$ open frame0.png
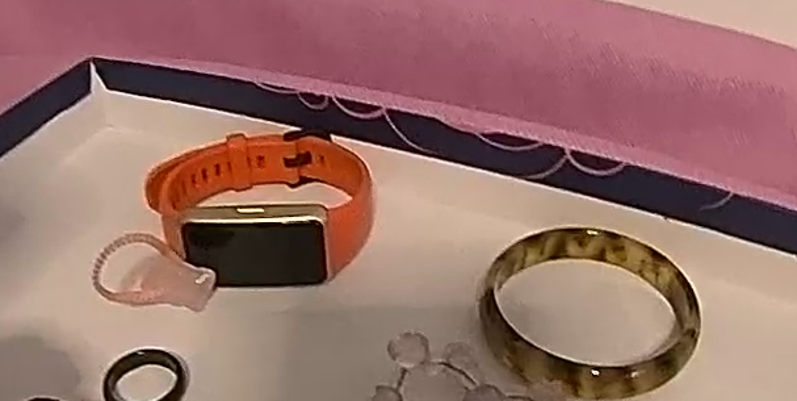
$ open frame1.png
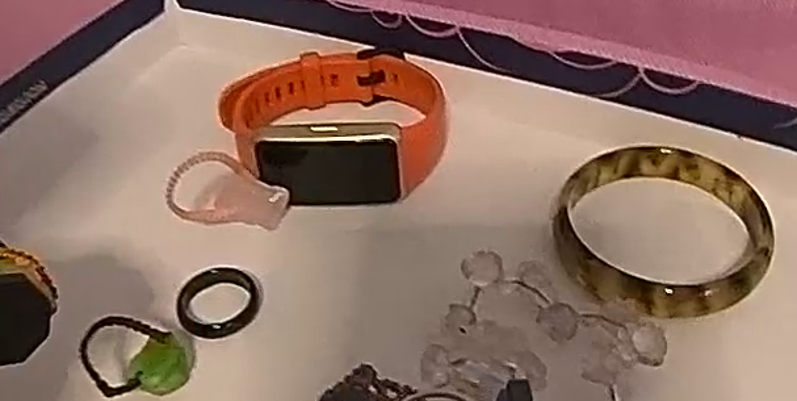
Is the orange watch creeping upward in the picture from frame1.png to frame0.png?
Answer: No
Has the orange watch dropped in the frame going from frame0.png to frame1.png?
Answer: No
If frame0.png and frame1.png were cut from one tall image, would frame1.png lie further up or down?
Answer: Down
